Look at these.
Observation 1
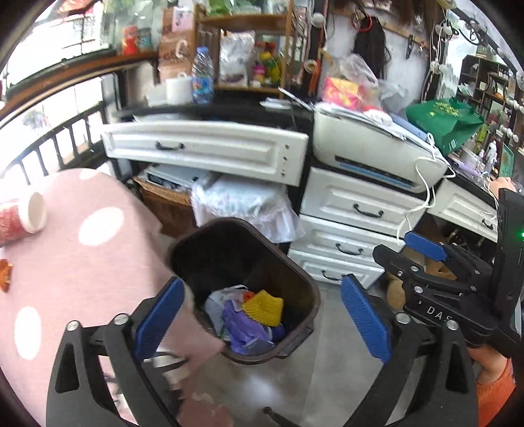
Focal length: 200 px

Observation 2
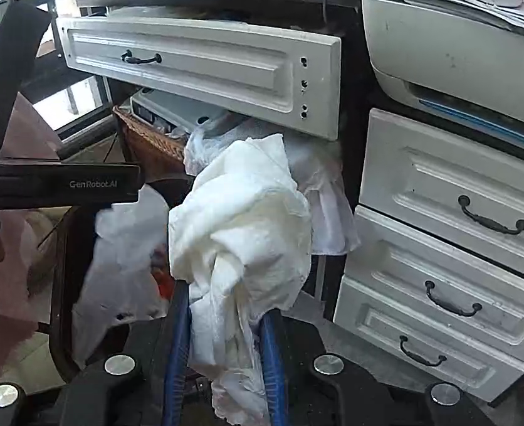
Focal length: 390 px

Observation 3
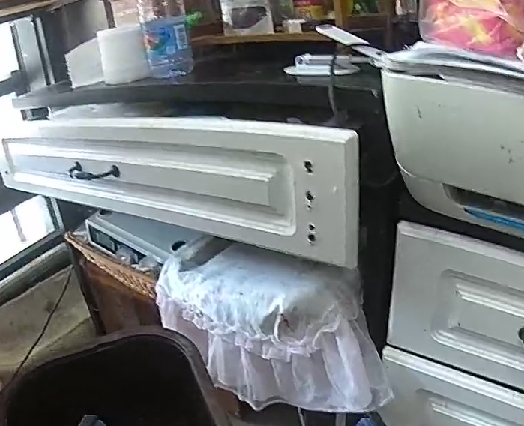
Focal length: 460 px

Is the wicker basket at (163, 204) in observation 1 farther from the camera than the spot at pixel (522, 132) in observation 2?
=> Yep.
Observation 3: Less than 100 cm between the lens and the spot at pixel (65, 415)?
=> Yep.
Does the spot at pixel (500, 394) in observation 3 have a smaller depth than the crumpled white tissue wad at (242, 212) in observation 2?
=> Nope.
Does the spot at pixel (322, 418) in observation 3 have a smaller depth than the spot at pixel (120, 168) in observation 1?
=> Yep.
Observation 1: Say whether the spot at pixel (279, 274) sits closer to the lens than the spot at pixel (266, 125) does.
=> Yep.
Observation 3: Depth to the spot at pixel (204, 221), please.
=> 56.7 cm.
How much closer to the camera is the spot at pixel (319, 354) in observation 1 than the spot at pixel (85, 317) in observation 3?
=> 57.2 cm.
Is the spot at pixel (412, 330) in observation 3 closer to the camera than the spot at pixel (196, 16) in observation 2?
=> Yep.
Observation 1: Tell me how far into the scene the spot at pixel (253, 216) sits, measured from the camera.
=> 65.7 cm.
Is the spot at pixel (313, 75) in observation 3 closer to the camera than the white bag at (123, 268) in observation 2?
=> Nope.
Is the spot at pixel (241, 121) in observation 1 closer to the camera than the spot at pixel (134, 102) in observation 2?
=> Yep.
